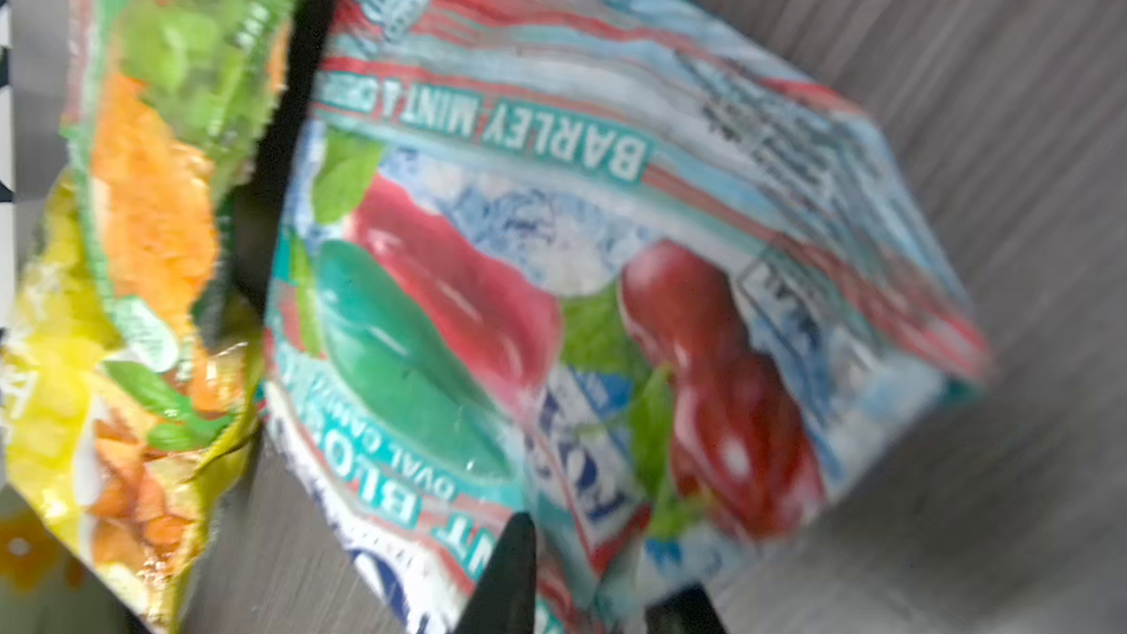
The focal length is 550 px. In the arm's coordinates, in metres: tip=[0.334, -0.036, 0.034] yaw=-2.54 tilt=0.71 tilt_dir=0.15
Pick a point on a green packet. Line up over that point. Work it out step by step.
Green packet: at (182, 84)
Going straight down, the gripper lands at: (586, 552)
Gap right in the picture ~ -0.090 m
Gap up in the picture ~ 0.076 m
Picture right, in the arm's axes = (cos(yaw), sin(yaw)) = (cos(-2.54), sin(-2.54)) = (-0.824, -0.566)
Picture up, in the arm's axes = (-sin(yaw), cos(yaw)) = (0.566, -0.824)
Move = gap right * picture right + gap up * picture up = -0.090 * (-0.824, -0.566) + 0.076 * (0.566, -0.824) = (0.117, -0.012) m
New position = tip + move = (0.334, -0.036) + (0.117, -0.012) = (0.451, -0.048) m
Length of the move = sqrt(0.117**2 + (-0.012)**2) = 0.118 m
Already lined up (within 0.02 m)? 0.118 >= 0.02, so no
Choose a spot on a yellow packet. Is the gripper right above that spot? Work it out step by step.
Yellow packet: at (90, 423)
Going straight down, the gripper lands at: (586, 552)
Gap right in the picture ~ -0.182 m
Gap up in the picture ~ -0.022 m (as if seen from straight overhead; perspective puts the point's pixel above the landing spot)
Picture right, in the arm's axes = (cos(yaw), sin(yaw)) = (cos(-2.54), sin(-2.54)) = (-0.824, -0.566)
Picture up, in the arm's axes = (-sin(yaw), cos(yaw)) = (0.566, -0.824)
Move = gap right * picture right + gap up * picture up = -0.182 * (-0.824, -0.566) + (-0.022) * (0.566, -0.824) = (0.138, 0.121) m
New position = tip + move = (0.334, -0.036) + (0.138, 0.121) = (0.472, 0.085) m
Length of the move = sqrt(0.138**2 + 0.121**2) = 0.184 m
Lined up (within 0.02 m)? 0.184 >= 0.02, so no
